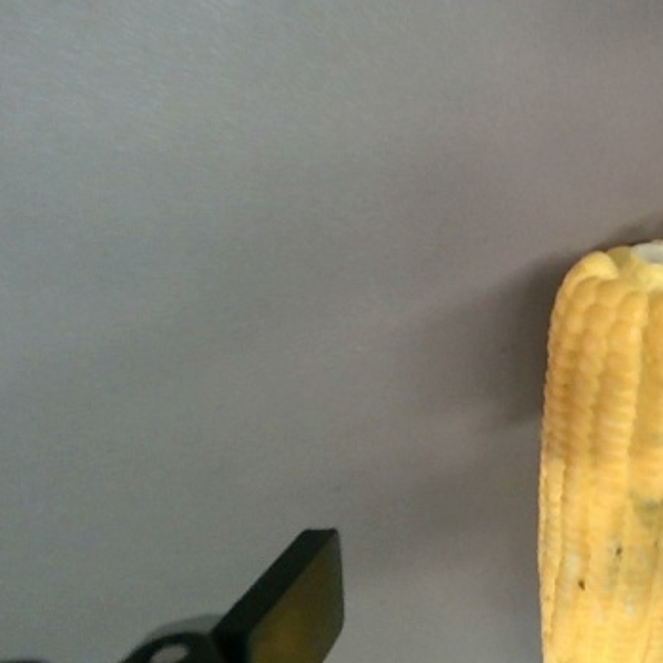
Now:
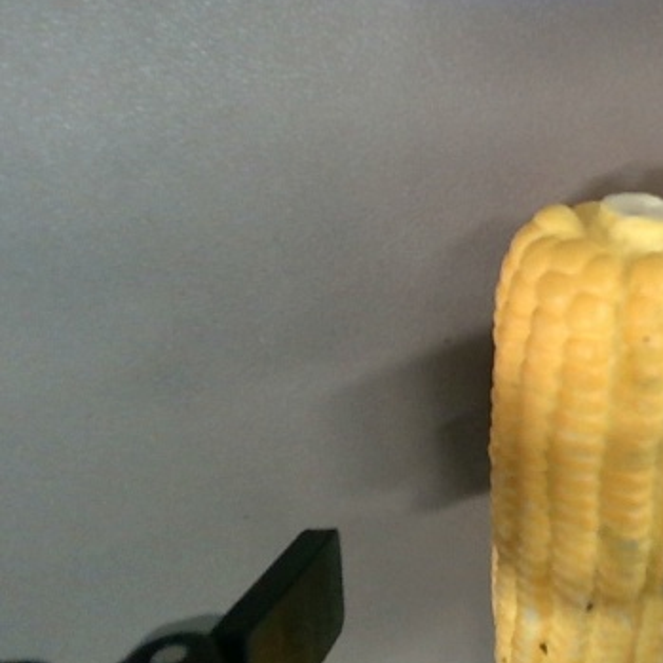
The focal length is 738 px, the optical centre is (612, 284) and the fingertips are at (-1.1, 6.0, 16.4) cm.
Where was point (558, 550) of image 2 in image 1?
[596, 508]
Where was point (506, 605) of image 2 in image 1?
[552, 553]
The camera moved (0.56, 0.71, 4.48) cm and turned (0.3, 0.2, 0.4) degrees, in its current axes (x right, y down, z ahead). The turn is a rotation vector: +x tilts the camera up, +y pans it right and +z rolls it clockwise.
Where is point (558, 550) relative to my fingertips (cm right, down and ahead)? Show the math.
In image 1: (596, 508)
Lens distortion: small
Corrected for the turn = (596, 508) rotated by (-0.3, -0.2, -0.4) degrees = (595, 512)
Disparity in y = 512 - 550 = -38 px
Pixels from centre = 512 - 284 = 228 px
Depth = (focal length * move down - pixels from centre * move ahead) / disparity = (738 * 0.71 - 228 * 4.48) / (-38) = (523.98 - 1021.44) / (-38) = -497.46 / (-38) = 13.1 cm
Right of the camera = (x - centre x) * depth / focal length = (558 - 612) * 13.1 / 738 = -1.0 cm
Down from the camera = (y - centre y) * depth / focal length = (550 - 284) * 13.1 / 738 = 4.7 cm
Offset = (right, down, depth) - fingertips = (-1.0, 4.7, 13.1) - (-1.1, 6.0, 16.4) = (0.1, -1.3, -3.3) cm
Between the fingers? maybe
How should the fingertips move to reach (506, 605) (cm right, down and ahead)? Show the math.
In image 1: (552, 553)
Lens distortion: small
Corrected for the turn = (552, 553) rotated by (-0.3, -0.2, -0.4) degrees = (551, 558)
Disparity in y = 558 - 605 = -47 px
Pixels from centre = 558 - 284 = 274 px
Depth = (focal length * move down - pixels from centre * move ahead) / disparity = (738 * 0.71 - 274 * 4.48) / (-47) = (523.98 - 1227.52) / (-47) = -703.54 / (-47) = 15.0 cm
Right of the camera = (x - centre x) * depth / focal length = (506 - 612) * 15.0 / 738 = -2.2 cm
Down from the camera = (y - centre y) * depth / focal length = (605 - 284) * 15.0 / 738 = 6.5 cm
Offset = (right, down, depth) - fingertips = (-2.2, 6.5, 15.0) - (-1.1, 6.0, 16.4) = (-1.1, 0.5, -1.4) cm
Between the fingers? yes
